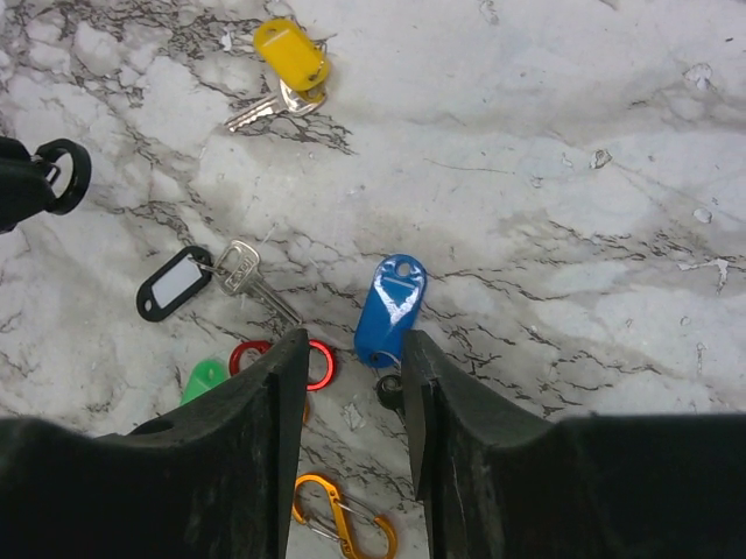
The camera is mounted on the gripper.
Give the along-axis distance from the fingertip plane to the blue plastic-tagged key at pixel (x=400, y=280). 4.2 cm or so.
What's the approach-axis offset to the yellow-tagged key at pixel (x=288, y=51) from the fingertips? 13.4 cm forward.
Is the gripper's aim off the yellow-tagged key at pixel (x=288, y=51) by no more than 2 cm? No.
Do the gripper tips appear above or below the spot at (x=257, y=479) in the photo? The gripper tips appear above the spot at (x=257, y=479) in the photo.
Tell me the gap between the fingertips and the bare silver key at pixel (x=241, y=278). That's about 8.9 cm.
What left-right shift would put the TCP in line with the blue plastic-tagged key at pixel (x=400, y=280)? Should be 1.8 cm right.
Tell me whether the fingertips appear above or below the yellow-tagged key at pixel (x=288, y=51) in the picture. In the picture, the fingertips are below the yellow-tagged key at pixel (x=288, y=51).
